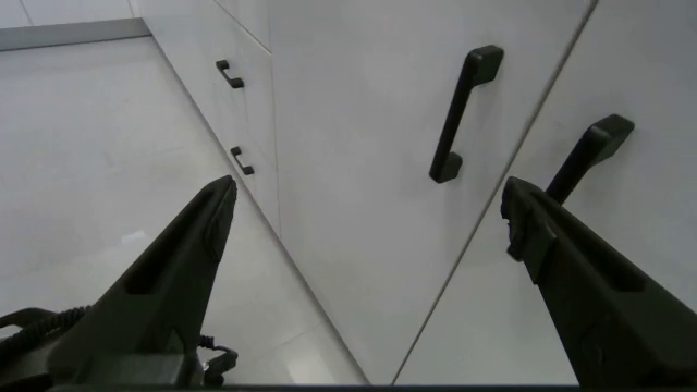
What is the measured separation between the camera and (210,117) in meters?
1.028

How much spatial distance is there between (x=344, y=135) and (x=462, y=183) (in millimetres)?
165

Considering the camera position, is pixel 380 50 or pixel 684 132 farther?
pixel 380 50

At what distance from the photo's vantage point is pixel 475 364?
0.996 feet

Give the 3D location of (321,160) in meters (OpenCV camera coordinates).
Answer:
(-0.028, -0.046, 0.456)

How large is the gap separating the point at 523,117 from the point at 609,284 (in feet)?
0.442

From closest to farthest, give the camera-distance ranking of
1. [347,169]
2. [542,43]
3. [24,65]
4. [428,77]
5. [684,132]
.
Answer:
[684,132] → [542,43] → [428,77] → [347,169] → [24,65]

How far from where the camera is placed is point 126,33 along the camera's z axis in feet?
5.215

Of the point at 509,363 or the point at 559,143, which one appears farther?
the point at 509,363

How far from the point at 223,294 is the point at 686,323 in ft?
2.799

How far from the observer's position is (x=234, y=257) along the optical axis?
34.92 inches

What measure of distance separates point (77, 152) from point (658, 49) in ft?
4.525

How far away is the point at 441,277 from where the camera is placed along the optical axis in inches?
12.10

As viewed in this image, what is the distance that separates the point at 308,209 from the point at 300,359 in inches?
13.81

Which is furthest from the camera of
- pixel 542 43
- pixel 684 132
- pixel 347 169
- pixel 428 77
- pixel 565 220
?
pixel 347 169

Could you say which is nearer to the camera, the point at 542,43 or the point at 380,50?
the point at 542,43

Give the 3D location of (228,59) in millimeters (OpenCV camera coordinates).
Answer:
(-230, -273, 701)

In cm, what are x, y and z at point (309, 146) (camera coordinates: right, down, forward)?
(-4.6, -6.8, 47.7)

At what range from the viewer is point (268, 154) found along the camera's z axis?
0.666 m

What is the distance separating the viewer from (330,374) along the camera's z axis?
2.304 feet

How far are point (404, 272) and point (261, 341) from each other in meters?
0.509

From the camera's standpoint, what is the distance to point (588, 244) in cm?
8.7

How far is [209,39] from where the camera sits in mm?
771
